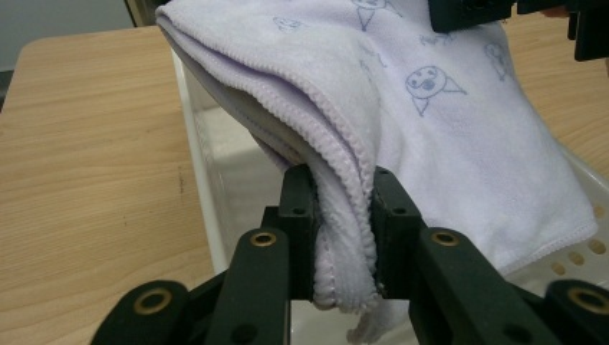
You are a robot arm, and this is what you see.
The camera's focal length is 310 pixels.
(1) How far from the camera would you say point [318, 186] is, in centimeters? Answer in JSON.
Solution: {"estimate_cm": 9.4}
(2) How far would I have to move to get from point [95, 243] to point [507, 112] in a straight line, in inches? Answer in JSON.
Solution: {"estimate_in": 10.8}
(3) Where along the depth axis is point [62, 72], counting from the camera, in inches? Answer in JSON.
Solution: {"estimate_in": 13.6}
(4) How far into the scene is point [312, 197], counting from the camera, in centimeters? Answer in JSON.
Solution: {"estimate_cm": 8.6}
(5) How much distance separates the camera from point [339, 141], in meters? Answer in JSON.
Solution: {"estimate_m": 0.090}
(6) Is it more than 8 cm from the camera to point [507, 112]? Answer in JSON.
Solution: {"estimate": true}
